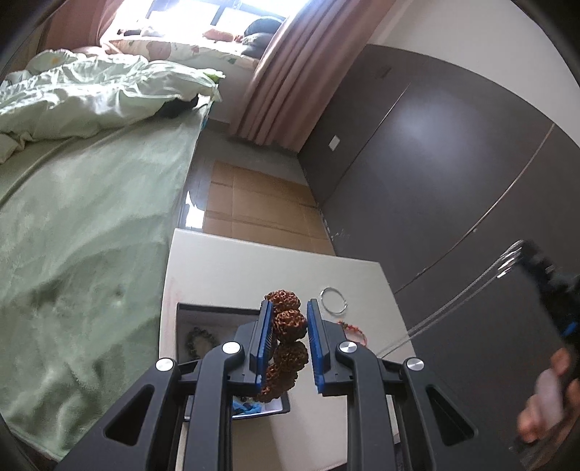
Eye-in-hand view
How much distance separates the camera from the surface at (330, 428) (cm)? It's about 22.1 cm away.
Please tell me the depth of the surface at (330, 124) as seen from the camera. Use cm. About 140.2 cm.
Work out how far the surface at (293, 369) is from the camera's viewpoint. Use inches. The depth is 4.3 in.
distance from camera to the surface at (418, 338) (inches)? I'd estimate 26.9 in.
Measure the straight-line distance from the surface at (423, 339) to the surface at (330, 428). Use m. Close to 0.629 m.
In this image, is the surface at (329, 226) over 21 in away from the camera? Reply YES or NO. YES
